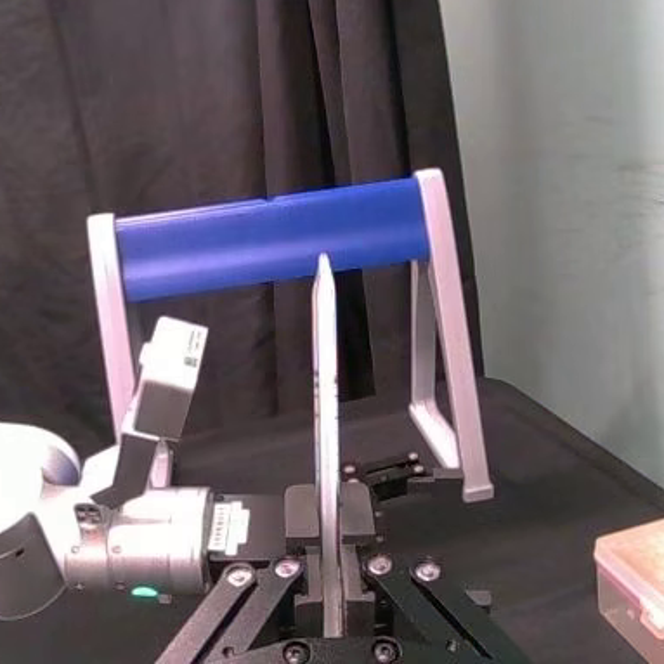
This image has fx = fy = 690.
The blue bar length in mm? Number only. 256
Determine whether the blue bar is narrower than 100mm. Yes
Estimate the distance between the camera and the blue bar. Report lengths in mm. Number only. 569
